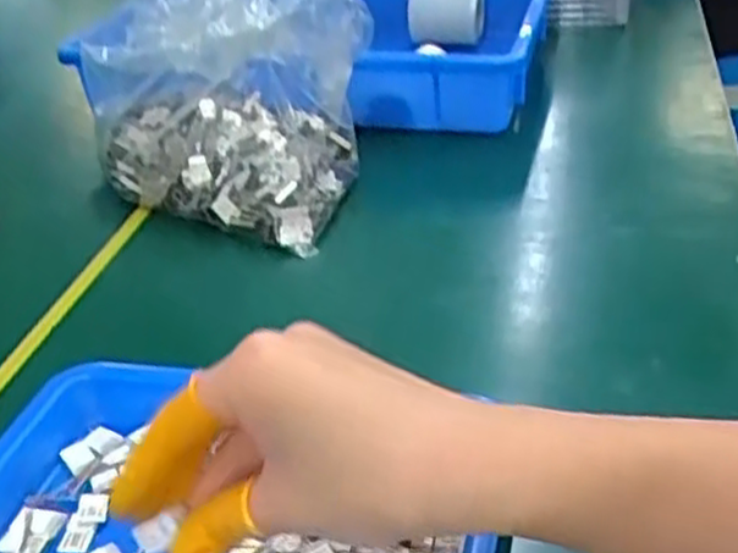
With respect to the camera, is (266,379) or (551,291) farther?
(551,291)

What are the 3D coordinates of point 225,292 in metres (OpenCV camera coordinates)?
(-0.091, 0.010, 0.600)

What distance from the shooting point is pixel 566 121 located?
70.2 centimetres

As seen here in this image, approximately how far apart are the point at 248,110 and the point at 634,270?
305mm

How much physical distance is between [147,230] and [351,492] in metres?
0.384

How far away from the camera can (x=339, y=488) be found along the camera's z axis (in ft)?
0.934

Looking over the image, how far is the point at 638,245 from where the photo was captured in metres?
0.545

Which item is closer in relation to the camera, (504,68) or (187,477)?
(187,477)

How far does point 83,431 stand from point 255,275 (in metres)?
0.175

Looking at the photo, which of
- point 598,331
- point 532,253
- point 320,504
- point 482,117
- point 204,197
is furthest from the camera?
point 482,117

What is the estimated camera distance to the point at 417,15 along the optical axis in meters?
0.881

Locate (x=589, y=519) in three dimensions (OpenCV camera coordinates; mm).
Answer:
(68, 75, 283)

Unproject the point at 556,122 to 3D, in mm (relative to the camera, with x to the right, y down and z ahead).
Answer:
(141, -115, 695)

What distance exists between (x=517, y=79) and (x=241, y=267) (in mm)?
243

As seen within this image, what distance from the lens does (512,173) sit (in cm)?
65.8

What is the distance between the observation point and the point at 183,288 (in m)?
0.613

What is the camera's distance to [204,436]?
30.4cm

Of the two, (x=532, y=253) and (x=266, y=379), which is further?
(x=532, y=253)

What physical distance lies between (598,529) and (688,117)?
493mm

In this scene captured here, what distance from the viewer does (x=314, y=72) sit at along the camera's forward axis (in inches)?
24.26

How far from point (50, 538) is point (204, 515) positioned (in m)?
0.099

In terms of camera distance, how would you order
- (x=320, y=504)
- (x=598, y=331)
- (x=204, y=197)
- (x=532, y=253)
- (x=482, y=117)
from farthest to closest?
1. (x=482, y=117)
2. (x=204, y=197)
3. (x=532, y=253)
4. (x=598, y=331)
5. (x=320, y=504)

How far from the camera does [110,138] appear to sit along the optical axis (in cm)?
64.5
